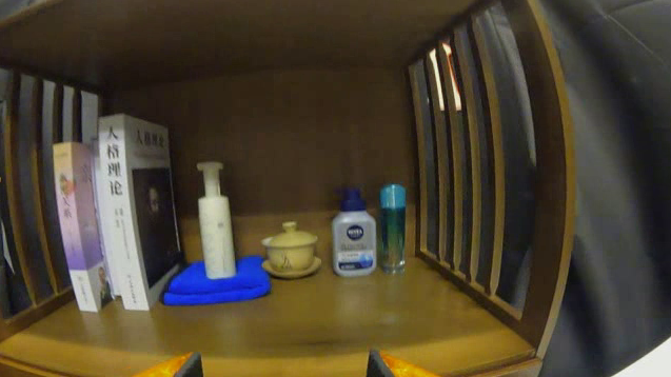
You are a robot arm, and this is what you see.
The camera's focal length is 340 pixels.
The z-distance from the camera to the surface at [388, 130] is 0.569 metres.
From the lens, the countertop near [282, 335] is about 0.301 metres away.
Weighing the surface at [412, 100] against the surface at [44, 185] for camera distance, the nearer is the surface at [44, 185].
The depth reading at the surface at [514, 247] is 1.043 metres.
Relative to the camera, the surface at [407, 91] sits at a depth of 0.567 metres.
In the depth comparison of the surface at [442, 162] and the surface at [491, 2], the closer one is the surface at [491, 2].
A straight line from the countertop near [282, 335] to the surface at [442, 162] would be 0.334 metres long.
